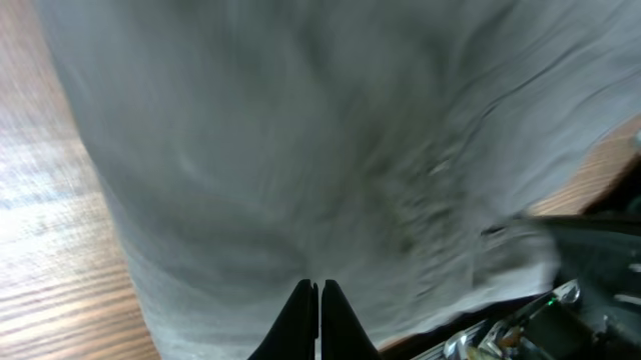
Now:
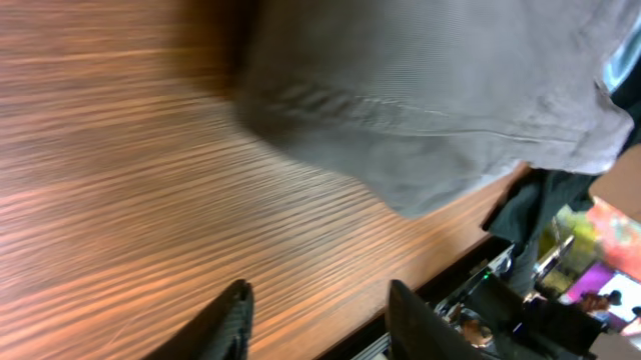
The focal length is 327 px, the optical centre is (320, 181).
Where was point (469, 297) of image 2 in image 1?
[529, 321]
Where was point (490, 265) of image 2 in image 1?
[555, 292]
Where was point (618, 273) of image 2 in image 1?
out of view
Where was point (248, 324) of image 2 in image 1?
on the gripper
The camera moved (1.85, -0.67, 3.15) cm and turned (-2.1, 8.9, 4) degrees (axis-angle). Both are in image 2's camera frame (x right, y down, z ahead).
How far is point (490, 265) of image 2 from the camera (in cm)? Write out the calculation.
Match in image 1: (555, 292)
Lens distortion: small
With the camera's turn undone = (555, 292) rotated by (2.1, -8.9, -4) degrees = (489, 256)
Disparity in y = 256 - 265 = -9 px, too small to triangulate
Depth ≈ 45.9 cm
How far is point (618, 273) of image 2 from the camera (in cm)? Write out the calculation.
Match in image 1: out of view, so can't triangulate
Depth ≈ 187.2 cm
